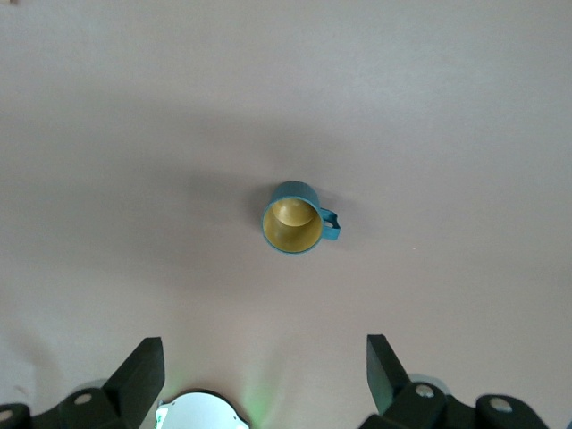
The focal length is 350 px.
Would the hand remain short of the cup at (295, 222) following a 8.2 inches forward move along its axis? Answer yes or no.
yes

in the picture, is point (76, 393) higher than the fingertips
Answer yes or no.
no

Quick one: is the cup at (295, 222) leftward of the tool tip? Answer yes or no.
no

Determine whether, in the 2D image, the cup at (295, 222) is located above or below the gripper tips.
above

